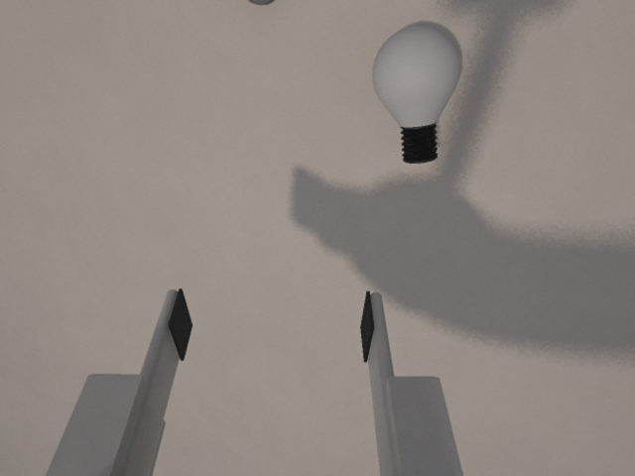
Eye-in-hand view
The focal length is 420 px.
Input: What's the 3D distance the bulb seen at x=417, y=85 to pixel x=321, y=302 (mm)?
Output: Approximately 158 millimeters
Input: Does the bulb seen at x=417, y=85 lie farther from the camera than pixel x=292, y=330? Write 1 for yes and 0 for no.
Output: 0
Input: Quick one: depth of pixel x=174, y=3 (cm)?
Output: Approximately 22.6 centimeters
